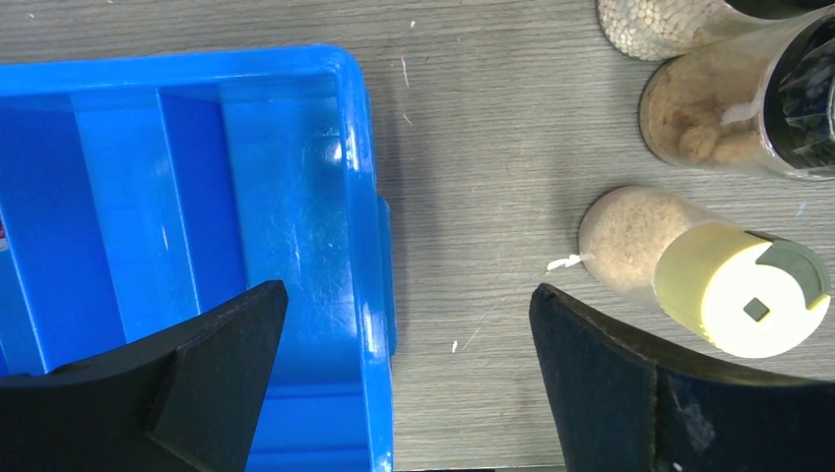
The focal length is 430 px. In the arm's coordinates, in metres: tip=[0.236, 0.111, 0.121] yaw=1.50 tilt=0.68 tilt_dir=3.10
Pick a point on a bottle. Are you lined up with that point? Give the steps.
Bottle: at (735, 280)
Going straight down, the gripper lands at: (411, 234)
Error right in the image ≈ 0.120 m
Error up in the image ≈ 0.003 m
Image right, in the arm's axes = (cos(yaw), sin(yaw)) = (cos(1.50), sin(1.50)) = (0.071, 0.997)
Image up, in the arm's axes = (-sin(yaw), cos(yaw)) = (-0.997, 0.071)
Move = error right × image right + error up × image up = 0.120 × (0.071, 0.997) + 0.003 × (-0.997, 0.071) = (0.006, 0.120) m
New position = tip + move = (0.236, 0.111) + (0.006, 0.120) = (0.242, 0.231) m
Distance to move = √(0.006² + 0.120²) = 0.120 m
Lined up (within 0.02 m)? 0.120 ≥ 0.02, so no
